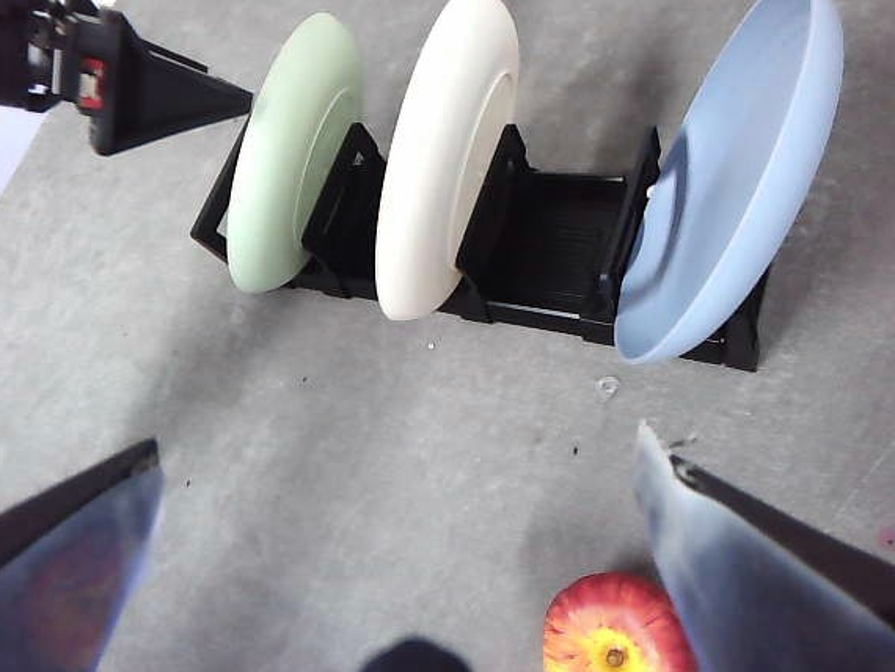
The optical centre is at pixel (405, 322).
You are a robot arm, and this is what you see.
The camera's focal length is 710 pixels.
Q: Using camera axes x right, y up, z backward, what displacement in cm would take the gripper's fingertips to the apple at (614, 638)?
A: (9.5, -11.7, -18.8)
